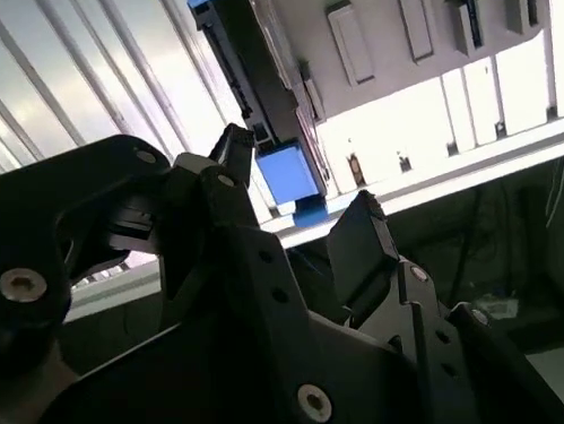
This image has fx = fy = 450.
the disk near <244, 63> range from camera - 175 mm.
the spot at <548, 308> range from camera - 1622 mm.
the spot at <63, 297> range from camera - 67 mm.
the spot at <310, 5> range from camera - 298 mm.
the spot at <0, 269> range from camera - 65 mm.
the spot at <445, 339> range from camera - 97 mm.
